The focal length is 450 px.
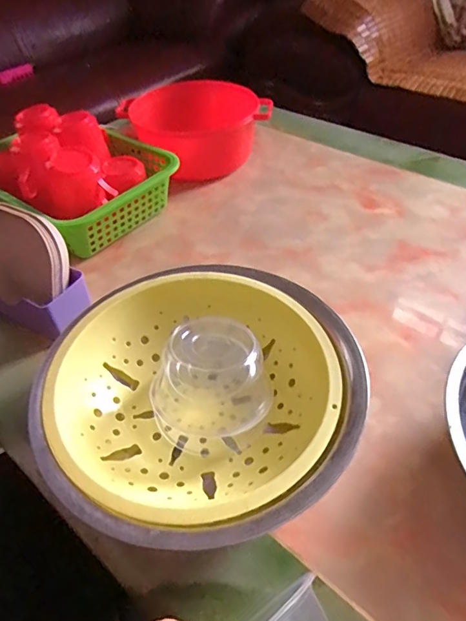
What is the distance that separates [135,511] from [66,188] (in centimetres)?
42.6

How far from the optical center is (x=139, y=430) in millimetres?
432

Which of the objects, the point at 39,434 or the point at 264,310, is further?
the point at 264,310

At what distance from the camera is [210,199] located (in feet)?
2.396

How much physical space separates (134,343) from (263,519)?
238 mm

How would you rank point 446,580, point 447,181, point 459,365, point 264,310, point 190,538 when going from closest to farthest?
point 190,538, point 446,580, point 459,365, point 264,310, point 447,181

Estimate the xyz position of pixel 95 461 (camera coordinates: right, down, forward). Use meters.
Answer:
(-0.115, 0.126, 0.375)

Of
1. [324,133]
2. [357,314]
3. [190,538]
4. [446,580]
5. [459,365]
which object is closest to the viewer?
[190,538]

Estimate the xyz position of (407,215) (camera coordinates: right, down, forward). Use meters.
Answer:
(0.260, -0.142, 0.667)

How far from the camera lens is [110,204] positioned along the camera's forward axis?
0.584 meters

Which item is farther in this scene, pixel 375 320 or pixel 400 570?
pixel 375 320

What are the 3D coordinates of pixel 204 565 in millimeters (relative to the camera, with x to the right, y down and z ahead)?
(-22, 199, 350)

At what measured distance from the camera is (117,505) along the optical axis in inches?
12.60

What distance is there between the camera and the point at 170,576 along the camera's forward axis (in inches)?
13.74

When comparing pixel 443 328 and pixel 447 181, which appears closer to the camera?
pixel 443 328

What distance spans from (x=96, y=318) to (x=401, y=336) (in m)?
0.332

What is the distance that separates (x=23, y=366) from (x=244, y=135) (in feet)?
1.600

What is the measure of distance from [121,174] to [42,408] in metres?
0.387

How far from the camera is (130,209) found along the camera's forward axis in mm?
628

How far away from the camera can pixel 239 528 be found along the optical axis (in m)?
0.306

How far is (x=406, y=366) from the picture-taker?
472 mm

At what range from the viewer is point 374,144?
32.62 inches

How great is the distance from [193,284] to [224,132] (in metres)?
0.348
